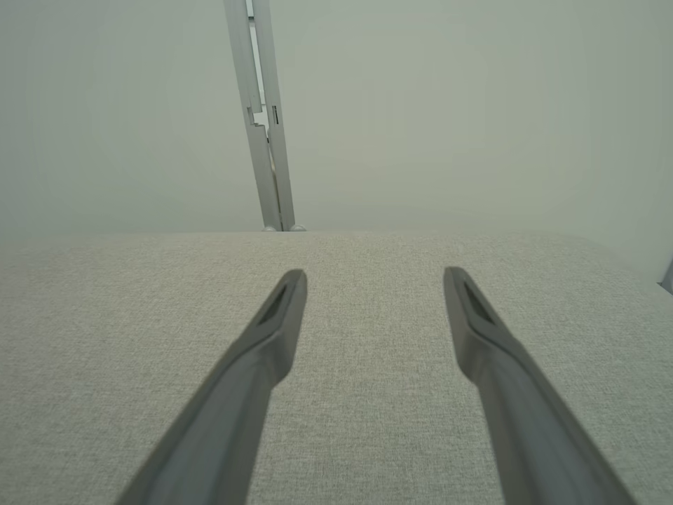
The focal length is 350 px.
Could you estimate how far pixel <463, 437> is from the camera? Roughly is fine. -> 21 cm
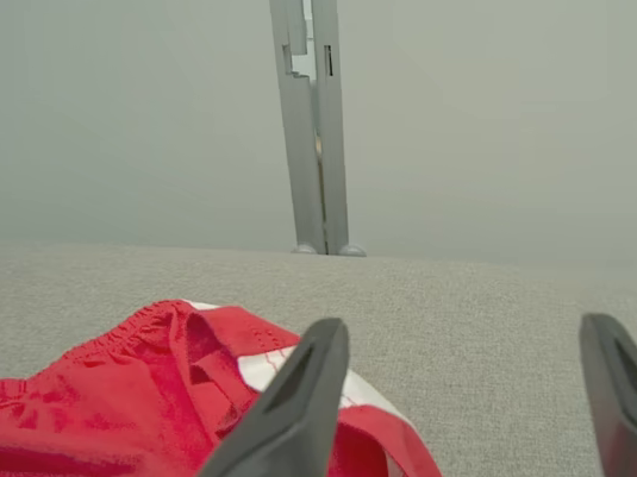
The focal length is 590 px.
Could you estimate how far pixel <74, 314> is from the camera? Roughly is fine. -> 43 cm
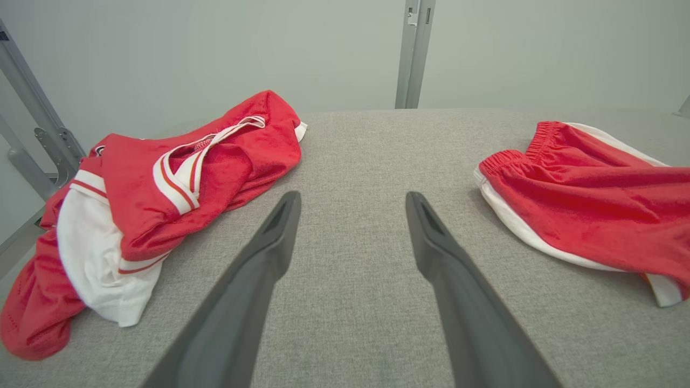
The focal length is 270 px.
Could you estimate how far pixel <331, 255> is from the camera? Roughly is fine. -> 22 cm
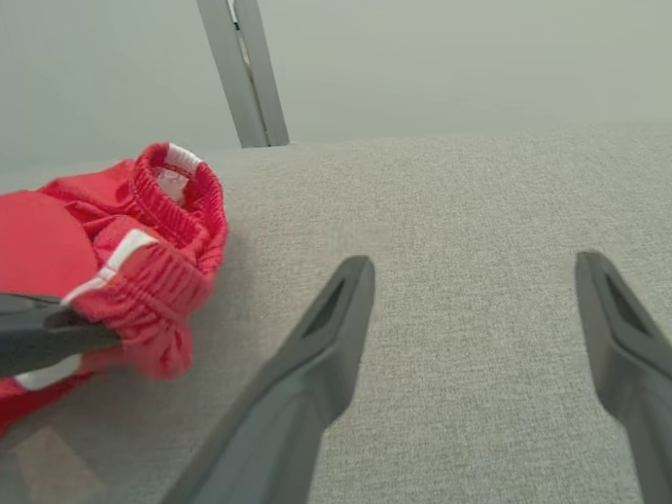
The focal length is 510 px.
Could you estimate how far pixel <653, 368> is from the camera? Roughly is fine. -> 7 cm
